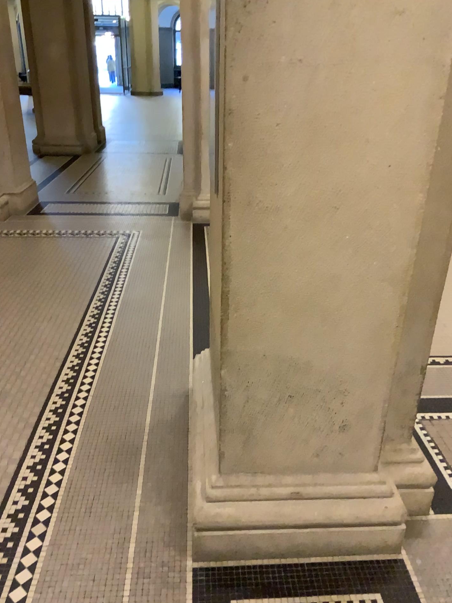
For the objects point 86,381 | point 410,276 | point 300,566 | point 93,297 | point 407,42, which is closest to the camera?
point 407,42

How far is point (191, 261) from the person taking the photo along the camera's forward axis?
418 cm

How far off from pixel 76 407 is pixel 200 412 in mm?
746

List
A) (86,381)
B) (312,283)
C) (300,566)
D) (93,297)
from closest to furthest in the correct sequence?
1. (312,283)
2. (300,566)
3. (86,381)
4. (93,297)

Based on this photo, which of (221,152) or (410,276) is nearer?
(221,152)

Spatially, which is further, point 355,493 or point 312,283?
point 355,493

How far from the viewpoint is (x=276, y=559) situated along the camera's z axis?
1733mm

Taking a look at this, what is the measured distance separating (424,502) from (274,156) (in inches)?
56.2

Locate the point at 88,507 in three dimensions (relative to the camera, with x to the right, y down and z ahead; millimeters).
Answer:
(-520, 778, 1926)

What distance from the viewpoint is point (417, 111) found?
124 cm

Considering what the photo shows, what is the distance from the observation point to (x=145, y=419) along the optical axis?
2.40m

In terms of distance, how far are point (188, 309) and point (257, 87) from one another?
2316 mm

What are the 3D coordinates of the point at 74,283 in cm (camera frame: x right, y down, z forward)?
(-114, -14, 380)

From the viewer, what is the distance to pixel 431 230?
1.48 metres

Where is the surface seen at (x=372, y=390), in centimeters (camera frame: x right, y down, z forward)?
(46, 28, 159)

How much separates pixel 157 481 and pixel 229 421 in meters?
0.63

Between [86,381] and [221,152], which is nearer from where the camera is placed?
[221,152]

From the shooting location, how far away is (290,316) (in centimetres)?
146

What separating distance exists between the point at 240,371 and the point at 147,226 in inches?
138

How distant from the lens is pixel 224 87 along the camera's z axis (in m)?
1.20

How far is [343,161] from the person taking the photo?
128cm

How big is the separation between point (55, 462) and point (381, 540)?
131 centimetres

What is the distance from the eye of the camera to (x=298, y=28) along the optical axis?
1143 mm
